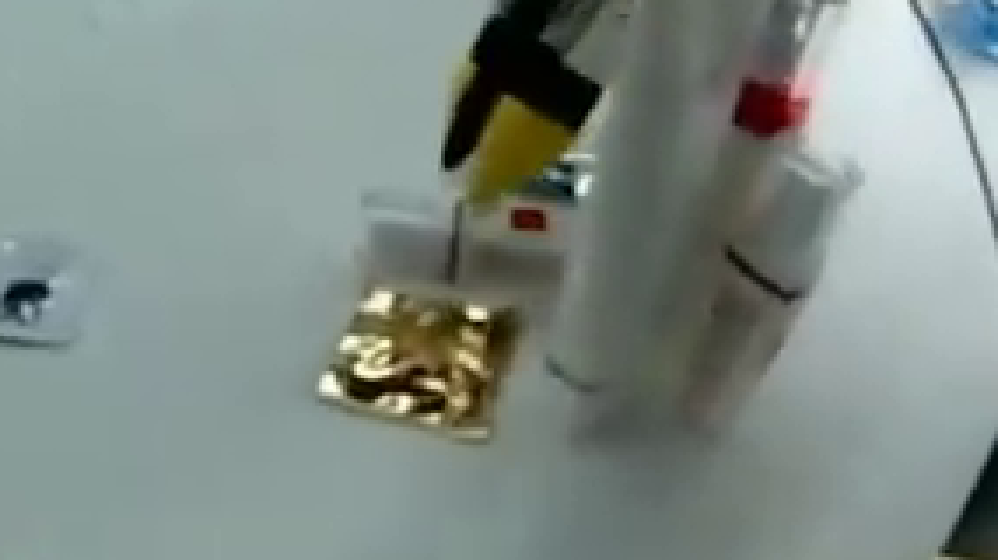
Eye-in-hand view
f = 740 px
Query: A mislabeled point sits on the gold sachet near (x=418, y=362) although it was supposed to mark the smaller bottle near (x=779, y=274). Is the mistake an offset to the left or right?
Result: Left
Query: Would the smaller bottle near (x=779, y=274) appear on the left or right if this photo were shown mirrored?
Result: Left
Query: Which of the gold sachet near (x=418, y=362) or the tall white tube leaves more empty space between itself and the top of the image?
Result: The gold sachet
Query: Trading the positions of the tall white tube and the gold sachet near (x=418, y=362), which of them, the gold sachet near (x=418, y=362) or the tall white tube, moves to the left?
Result: The tall white tube
